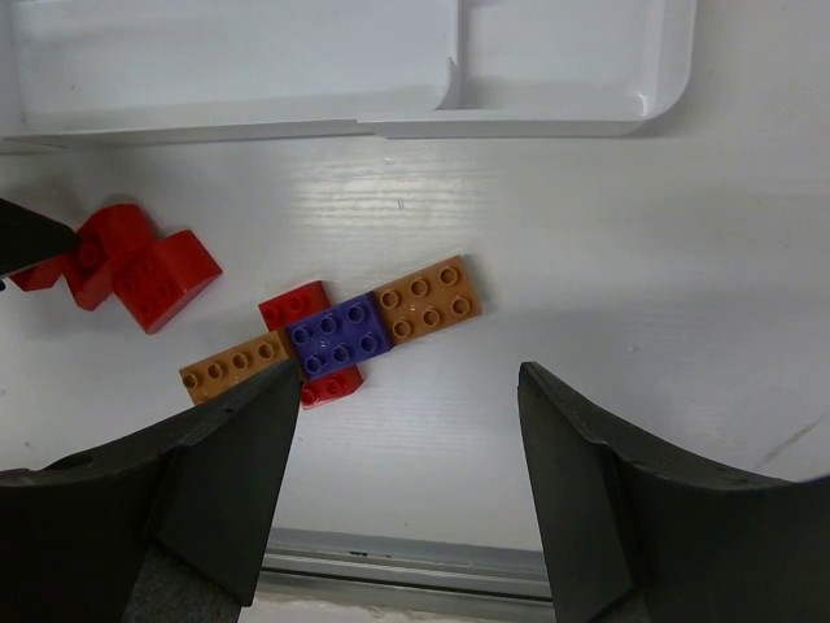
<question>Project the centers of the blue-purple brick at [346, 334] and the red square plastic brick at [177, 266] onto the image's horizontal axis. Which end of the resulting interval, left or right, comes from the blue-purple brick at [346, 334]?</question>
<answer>Right.</answer>
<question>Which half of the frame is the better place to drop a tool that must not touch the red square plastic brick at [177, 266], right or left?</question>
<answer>Right.</answer>
